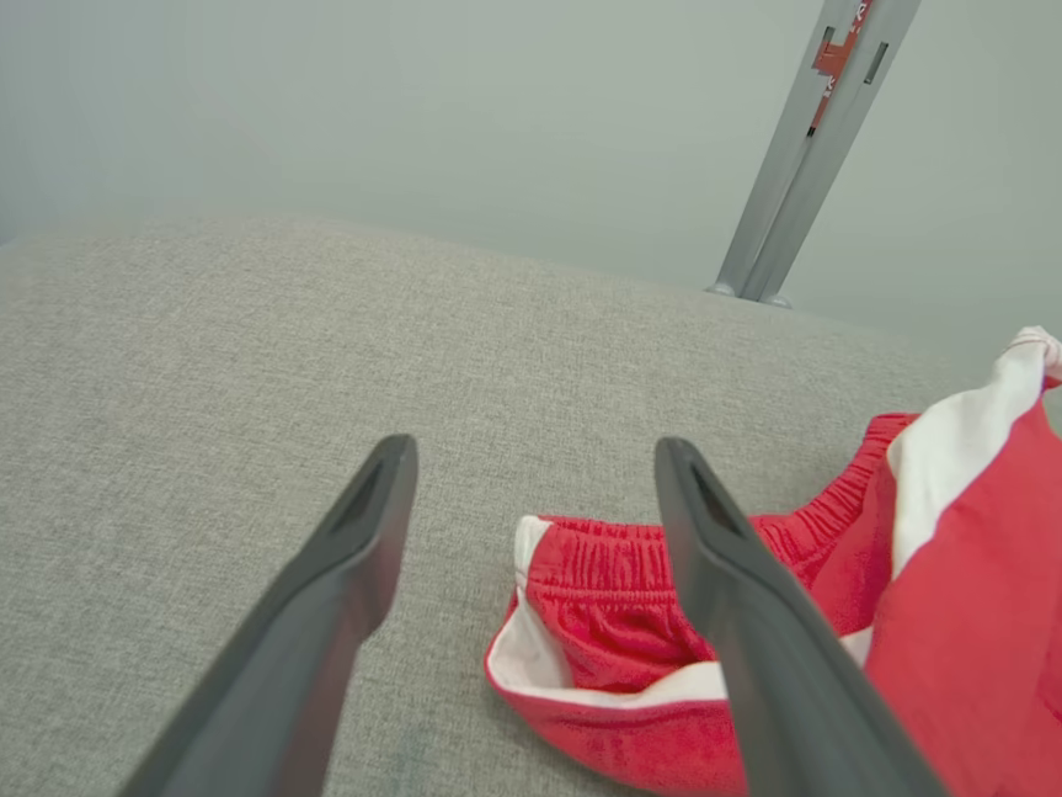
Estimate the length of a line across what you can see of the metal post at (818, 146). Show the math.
Real span ≈ 7.7 cm
Opposite edges: (776, 127), (844, 158)
Apparent span = sqrt((844 - 776)^2 + (158 - 127)^2) = 75 px
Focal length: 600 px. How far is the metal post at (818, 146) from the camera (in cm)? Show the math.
Depth = focal length * real span / apparent span = 600 * 7.7 / 75 = 61.6 cm
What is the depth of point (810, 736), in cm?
6.1
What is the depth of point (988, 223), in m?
0.611
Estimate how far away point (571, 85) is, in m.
0.591
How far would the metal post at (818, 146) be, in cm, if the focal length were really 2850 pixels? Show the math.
Depth = focal length * real span / apparent span = 2850 * 7.7 / 75 = 292.6 cm
